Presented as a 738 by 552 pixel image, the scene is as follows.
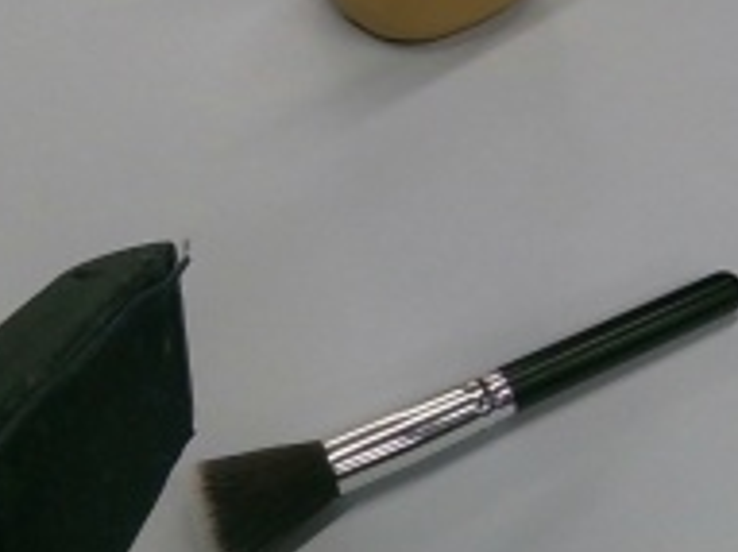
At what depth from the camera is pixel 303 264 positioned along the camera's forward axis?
0.24 m

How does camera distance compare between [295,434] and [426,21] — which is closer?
[295,434]

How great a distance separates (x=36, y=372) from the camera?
72mm

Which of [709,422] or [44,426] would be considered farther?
[709,422]

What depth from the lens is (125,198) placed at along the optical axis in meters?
0.26

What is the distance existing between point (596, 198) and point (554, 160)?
0.02 m

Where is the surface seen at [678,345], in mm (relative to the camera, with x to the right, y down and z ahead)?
(81, 18, 215)

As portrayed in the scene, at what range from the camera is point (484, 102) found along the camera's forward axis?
0.28 m

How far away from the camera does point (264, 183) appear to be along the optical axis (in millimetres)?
257

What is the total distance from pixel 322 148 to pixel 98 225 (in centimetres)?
7.0

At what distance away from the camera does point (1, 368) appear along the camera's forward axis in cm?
7.2

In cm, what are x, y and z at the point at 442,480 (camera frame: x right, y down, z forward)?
(1.8, 4.7, 19.6)

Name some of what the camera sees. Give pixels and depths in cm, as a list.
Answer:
- brush (465,414): 19.7 cm

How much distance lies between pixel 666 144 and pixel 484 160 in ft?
0.20

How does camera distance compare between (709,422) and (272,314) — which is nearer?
(709,422)

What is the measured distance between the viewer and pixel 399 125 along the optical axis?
0.27 m

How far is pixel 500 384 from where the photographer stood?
198 millimetres

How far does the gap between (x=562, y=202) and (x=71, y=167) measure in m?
0.15
